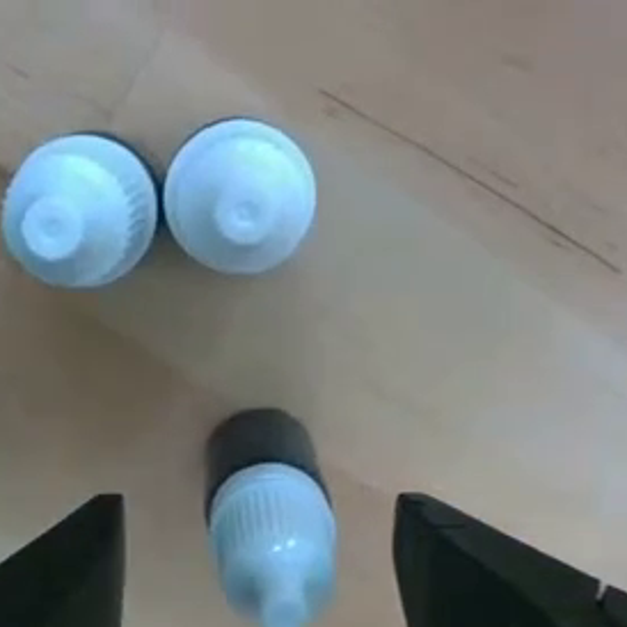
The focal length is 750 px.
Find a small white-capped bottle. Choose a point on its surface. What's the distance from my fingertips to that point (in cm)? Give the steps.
Where the fingertips would meet: at (275, 533), depth ≈ 10.9 cm
Small white-capped bottle: at (78, 216), depth ≈ 7.3 cm
Ahead = object depth - fingertip depth = 7.3 - 10.9 = -3.6 cm
Right of the fingertips ≈ -2.3 cm
Down from the fingertips ≈ -3.7 cm
Total distance = √(ahead² + right² + down²) = √((-3.6)² + (-2.3)² + (-3.7)²) = 5.7 cm
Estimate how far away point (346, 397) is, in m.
0.127
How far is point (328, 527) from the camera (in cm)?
9.6
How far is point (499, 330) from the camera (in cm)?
12.3
